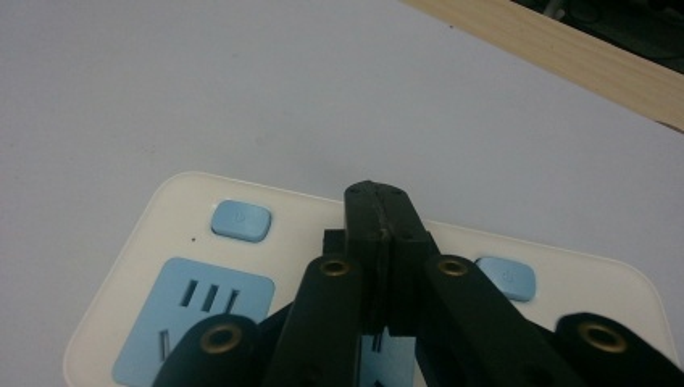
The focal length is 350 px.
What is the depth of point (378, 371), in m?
0.092
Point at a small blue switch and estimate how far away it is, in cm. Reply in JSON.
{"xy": [241, 220], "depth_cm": 11.1}
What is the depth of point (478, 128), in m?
0.182
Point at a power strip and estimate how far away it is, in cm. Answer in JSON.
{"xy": [189, 274], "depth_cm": 10.3}
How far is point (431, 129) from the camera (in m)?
0.180
